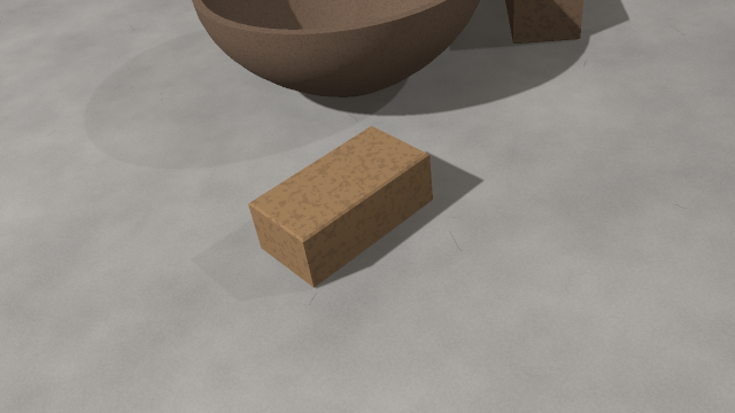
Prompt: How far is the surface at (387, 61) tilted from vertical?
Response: About 27°.

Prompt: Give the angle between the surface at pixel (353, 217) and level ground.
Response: About 90°.

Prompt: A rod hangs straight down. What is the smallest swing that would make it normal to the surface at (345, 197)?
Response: About 0°.

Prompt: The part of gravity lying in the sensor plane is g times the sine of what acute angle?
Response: About 50°.

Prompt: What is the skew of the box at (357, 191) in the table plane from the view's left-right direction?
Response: About 43°.

